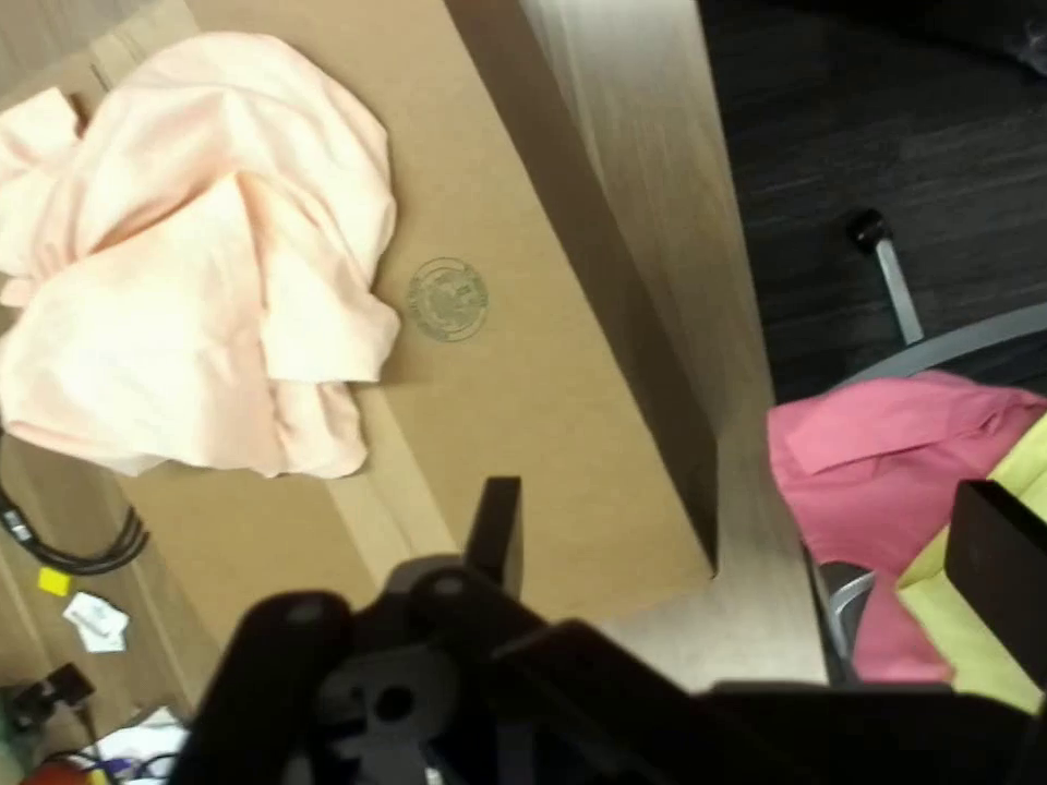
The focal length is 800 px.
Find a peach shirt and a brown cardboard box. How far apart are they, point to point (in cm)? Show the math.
Peach shirt: pixel (193, 282), depth ≈ 43.8 cm
Brown cardboard box: pixel (563, 382), depth ≈ 48.6 cm
Difference in the image plane ≈ 20.8 cm
Depth difference = 48.6 - 43.8 = 4.8 cm
Straight-line distance = sqrt(difference in the image plane^2 + depth difference^2) = sqrt(20.8^2 + 4.8^2) = 21.3 cm
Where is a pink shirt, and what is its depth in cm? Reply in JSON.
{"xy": [868, 469], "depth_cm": 42.5}
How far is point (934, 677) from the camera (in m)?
0.39
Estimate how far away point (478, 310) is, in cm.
48.1
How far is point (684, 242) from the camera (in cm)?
70.9
